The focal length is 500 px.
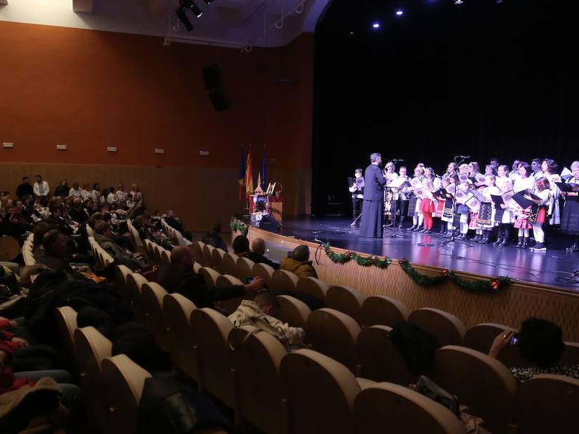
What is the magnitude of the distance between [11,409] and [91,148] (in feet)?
43.8

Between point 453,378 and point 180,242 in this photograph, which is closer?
point 453,378

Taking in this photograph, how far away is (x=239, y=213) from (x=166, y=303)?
11675mm

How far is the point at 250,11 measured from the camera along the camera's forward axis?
14.4 m

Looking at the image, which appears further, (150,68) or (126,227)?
(150,68)

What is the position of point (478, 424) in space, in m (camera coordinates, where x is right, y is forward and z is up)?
(0.71, 1.99, -0.80)

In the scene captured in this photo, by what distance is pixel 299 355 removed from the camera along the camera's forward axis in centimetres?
207

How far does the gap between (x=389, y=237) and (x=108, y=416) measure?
7864mm

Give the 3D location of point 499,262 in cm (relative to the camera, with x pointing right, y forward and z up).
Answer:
(253, 650, -56)

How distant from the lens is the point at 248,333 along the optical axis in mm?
2515

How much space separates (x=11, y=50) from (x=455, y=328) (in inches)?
554

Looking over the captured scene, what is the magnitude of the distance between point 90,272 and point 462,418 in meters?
4.16

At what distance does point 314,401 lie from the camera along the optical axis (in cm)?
209

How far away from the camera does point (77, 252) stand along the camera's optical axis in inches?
247

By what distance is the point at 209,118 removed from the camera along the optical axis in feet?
50.2

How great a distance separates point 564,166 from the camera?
1118 cm

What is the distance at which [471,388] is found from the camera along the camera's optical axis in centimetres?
234

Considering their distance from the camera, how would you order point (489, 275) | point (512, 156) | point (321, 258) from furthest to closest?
point (512, 156) → point (321, 258) → point (489, 275)

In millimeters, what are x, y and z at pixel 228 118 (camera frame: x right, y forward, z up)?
(-1972, 15562, 3076)

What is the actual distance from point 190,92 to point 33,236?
1021cm

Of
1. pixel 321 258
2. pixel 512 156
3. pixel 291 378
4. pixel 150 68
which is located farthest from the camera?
pixel 150 68

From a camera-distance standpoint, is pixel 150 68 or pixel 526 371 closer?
pixel 526 371

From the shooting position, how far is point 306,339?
10.5 ft
